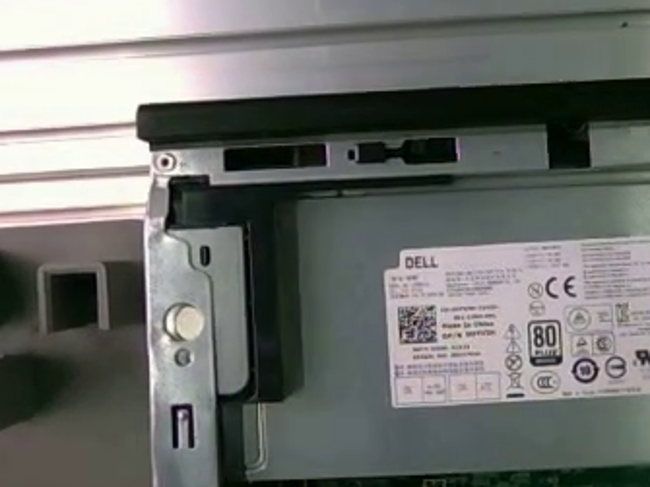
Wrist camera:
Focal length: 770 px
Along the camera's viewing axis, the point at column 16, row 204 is 38.1 centimeters out.
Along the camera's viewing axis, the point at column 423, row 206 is 20.6 centimeters out.
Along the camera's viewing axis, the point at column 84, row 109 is 37.8 centimeters out.
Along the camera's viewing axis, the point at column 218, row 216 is 20.0 centimeters out.
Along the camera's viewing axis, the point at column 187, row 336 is 19.8 centimeters out.
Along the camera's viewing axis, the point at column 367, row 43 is 36.7 centimeters out.
